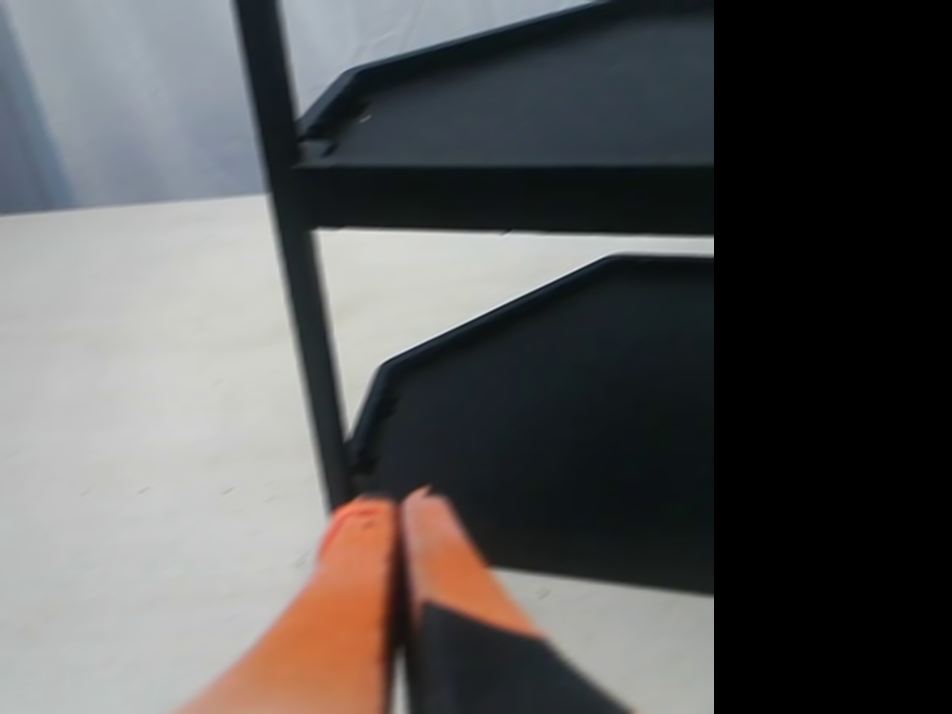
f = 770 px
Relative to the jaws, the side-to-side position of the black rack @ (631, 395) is 12.7 centimeters to the right.
